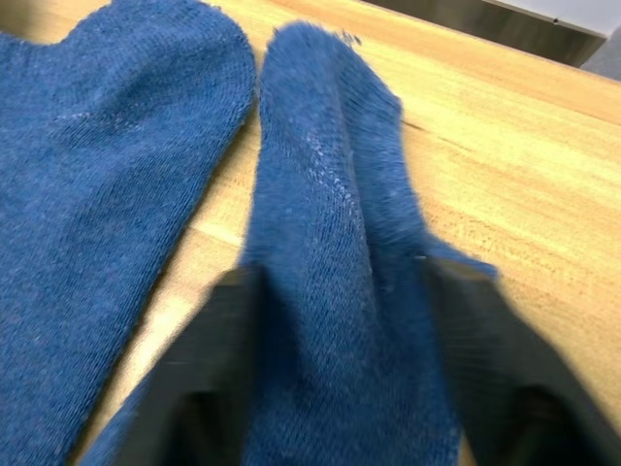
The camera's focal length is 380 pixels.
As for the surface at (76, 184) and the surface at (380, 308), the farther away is the surface at (76, 184).
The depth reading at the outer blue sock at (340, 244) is 8.5 cm.
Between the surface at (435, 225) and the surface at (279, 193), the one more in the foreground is the surface at (279, 193).
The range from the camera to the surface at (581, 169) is 13.0 cm.
